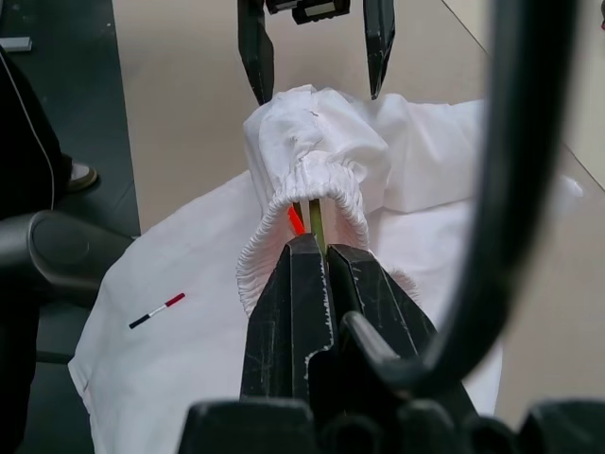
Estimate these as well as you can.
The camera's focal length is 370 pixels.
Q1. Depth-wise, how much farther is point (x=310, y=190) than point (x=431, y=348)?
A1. 45 millimeters

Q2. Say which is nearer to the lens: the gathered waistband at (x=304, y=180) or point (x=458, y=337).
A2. point (x=458, y=337)

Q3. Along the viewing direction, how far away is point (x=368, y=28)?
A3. 208 millimeters

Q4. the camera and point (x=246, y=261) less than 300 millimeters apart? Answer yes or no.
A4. yes

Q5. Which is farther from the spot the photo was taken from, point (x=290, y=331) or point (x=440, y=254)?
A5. point (x=440, y=254)

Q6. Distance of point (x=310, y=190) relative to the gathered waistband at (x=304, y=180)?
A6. 5 millimeters

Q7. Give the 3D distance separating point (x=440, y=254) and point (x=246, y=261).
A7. 153 millimeters

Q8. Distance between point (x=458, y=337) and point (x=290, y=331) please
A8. 36 millimeters

